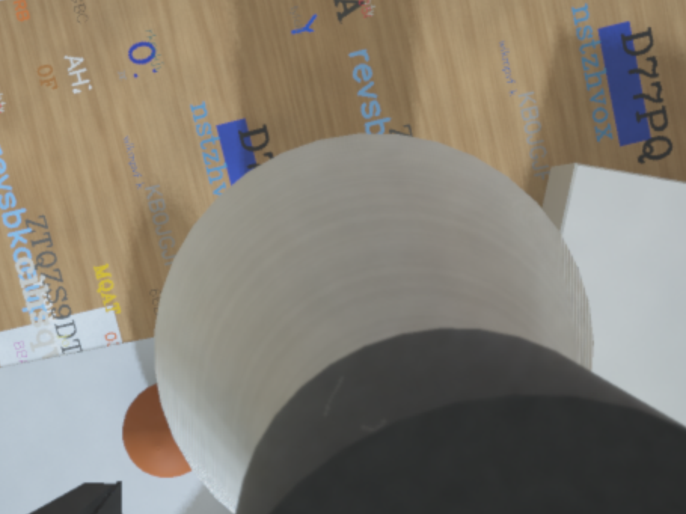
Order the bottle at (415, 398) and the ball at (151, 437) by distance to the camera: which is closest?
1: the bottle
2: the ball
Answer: 1
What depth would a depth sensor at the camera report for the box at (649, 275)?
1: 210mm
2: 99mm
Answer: 1
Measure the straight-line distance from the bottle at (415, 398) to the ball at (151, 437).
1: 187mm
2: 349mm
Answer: 1
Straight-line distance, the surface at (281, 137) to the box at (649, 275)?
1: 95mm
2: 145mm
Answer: 2
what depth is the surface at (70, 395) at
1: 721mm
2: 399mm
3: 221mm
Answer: 3
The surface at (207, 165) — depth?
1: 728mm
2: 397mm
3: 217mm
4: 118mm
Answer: 3
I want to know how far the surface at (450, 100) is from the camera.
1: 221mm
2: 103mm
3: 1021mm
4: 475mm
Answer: 1
